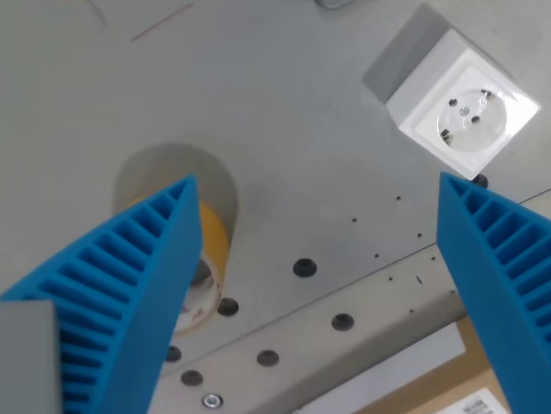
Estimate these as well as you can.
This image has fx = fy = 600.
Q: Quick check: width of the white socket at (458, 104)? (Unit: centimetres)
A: About 7.4 centimetres
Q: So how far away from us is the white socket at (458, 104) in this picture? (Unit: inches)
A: About 14.6 inches
